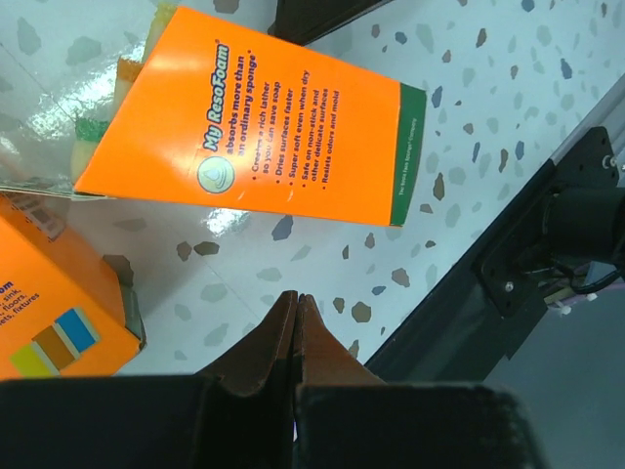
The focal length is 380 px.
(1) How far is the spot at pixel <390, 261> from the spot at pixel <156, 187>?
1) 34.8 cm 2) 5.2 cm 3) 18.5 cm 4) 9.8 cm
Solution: 3) 18.5 cm
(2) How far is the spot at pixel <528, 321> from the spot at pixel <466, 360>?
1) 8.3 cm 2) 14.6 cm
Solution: 1) 8.3 cm
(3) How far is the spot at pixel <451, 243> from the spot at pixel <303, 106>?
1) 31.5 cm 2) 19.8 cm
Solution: 2) 19.8 cm
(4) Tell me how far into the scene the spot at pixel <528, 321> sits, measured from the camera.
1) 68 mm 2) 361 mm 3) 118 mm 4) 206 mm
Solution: 2) 361 mm
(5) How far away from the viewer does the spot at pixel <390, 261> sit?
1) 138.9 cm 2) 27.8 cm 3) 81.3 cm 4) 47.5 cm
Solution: 2) 27.8 cm
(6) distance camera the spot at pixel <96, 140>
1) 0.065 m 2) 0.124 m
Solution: 2) 0.124 m
